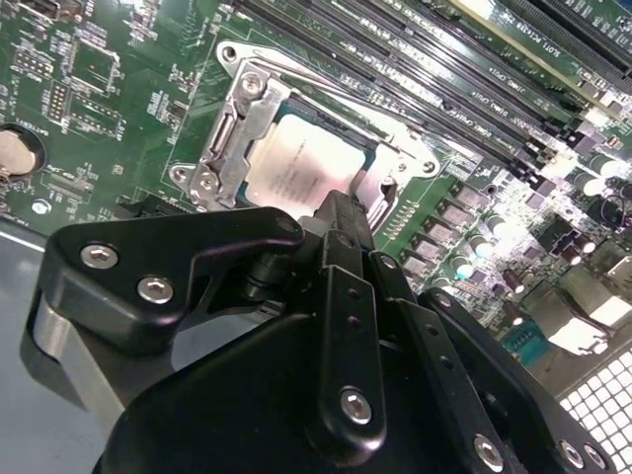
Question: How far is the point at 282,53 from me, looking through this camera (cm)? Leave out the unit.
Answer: 15.0

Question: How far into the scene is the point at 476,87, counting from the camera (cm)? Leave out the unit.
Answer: 15.6

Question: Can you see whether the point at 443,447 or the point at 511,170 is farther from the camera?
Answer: point at 511,170

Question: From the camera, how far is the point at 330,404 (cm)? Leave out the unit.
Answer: 6.1

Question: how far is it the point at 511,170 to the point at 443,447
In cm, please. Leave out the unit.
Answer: 13.5

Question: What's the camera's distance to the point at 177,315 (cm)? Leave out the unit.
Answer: 6.8

